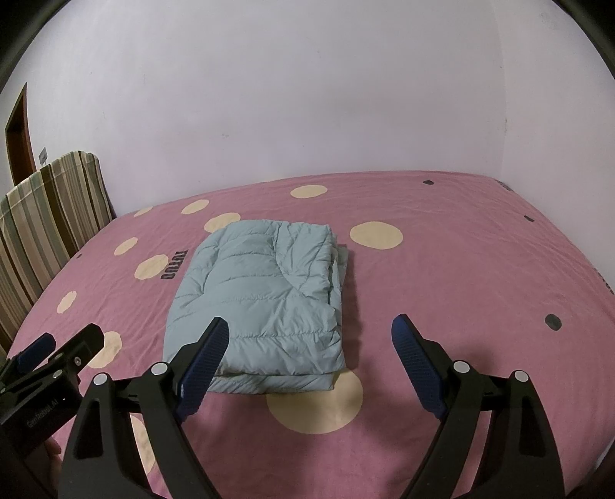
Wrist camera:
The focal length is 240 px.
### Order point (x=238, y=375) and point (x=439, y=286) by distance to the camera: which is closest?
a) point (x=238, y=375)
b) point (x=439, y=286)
a)

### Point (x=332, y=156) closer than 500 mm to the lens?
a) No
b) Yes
a)

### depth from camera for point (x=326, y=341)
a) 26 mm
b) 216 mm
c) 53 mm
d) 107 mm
b)

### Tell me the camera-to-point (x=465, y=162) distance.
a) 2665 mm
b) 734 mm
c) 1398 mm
b)

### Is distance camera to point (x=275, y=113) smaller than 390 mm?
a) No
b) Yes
a)

